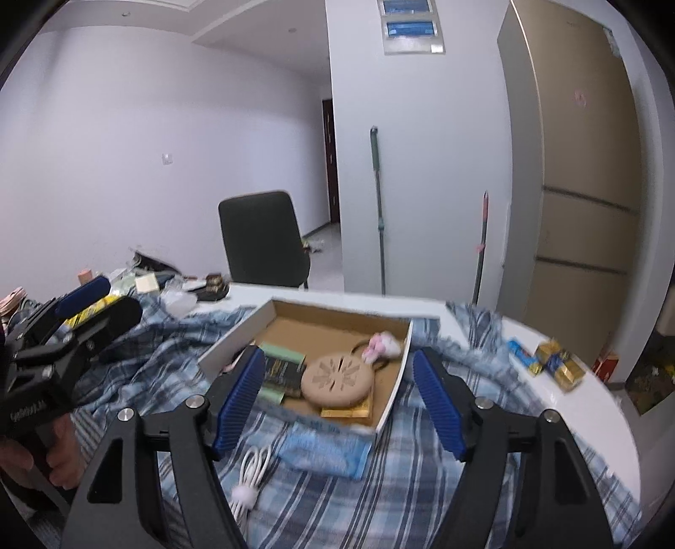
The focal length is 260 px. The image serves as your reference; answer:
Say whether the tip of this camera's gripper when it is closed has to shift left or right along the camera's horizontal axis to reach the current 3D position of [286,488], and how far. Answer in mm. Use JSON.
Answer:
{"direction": "left", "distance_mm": 48}

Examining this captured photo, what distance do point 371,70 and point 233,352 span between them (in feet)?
4.773

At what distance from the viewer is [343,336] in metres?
0.391

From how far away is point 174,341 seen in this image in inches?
13.84

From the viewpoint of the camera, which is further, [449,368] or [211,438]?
[449,368]

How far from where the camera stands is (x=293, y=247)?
1.258 metres

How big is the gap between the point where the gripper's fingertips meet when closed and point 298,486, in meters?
0.168

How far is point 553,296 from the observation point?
72.2 cm

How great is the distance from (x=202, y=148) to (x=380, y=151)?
5.057 ft

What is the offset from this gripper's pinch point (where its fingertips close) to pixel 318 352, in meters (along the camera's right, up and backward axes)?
(-0.026, -0.064, -0.233)

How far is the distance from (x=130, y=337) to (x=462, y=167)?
140.9 centimetres

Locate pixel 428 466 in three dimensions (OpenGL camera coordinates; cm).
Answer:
(8.8, -17.4, -18.8)

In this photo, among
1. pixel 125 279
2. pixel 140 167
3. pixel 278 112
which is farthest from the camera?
pixel 278 112

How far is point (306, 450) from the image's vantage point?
0.200 m

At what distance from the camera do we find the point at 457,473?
6.93 inches

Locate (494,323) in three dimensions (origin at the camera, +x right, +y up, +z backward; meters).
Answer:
(0.264, -0.068, -0.372)

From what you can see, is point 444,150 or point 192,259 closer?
point 444,150

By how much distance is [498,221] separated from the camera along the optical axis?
3.713ft

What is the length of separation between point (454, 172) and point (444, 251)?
42.9 cm

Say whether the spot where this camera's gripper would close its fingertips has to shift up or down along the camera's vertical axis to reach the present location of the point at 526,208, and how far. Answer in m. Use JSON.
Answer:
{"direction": "up", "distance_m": 0.335}

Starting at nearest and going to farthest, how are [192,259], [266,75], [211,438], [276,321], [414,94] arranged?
[211,438], [276,321], [414,94], [192,259], [266,75]

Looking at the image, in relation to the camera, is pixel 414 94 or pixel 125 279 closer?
pixel 125 279

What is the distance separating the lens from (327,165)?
13.256 feet

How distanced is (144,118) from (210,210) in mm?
1038

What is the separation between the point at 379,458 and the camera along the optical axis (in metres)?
0.208

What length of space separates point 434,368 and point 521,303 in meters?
1.029

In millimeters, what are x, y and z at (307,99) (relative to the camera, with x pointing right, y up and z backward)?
(-423, 2728, -3164)
